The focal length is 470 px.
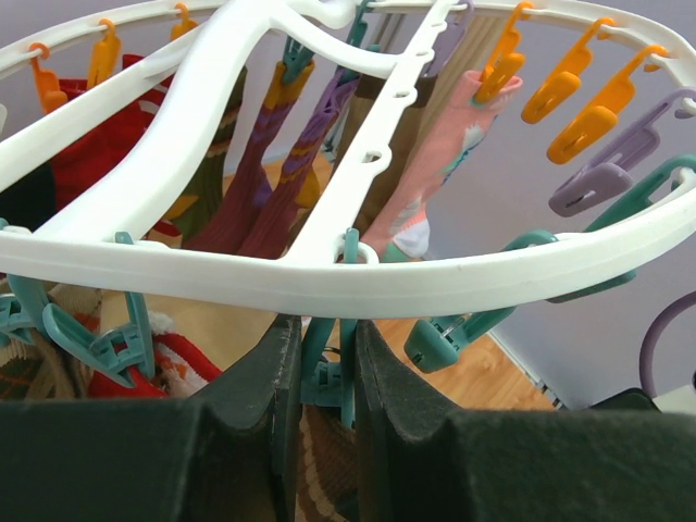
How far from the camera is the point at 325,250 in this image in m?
0.133

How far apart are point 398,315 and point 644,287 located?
0.741m

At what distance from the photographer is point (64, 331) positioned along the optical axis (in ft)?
0.473

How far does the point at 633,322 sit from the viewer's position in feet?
2.460

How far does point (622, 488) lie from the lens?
32mm

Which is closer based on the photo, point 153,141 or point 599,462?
point 599,462

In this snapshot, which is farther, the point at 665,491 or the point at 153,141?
the point at 153,141

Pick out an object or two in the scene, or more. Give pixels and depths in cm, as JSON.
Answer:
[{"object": "teal clip", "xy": [332, 381], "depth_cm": 14.0}]

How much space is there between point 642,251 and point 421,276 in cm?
6.1

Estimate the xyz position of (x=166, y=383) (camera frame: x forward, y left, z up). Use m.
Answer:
(0.160, 0.063, -0.043)

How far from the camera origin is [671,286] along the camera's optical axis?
68.9cm

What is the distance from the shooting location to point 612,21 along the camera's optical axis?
9.49 inches

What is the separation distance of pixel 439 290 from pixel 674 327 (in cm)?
76.4

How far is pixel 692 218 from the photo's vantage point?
0.131m

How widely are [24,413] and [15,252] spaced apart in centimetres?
11.7

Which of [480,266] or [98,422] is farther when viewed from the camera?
[480,266]

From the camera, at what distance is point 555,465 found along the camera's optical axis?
0.107 feet

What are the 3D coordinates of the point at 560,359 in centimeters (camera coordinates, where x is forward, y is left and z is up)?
(87.3, -39.1, -18.1)
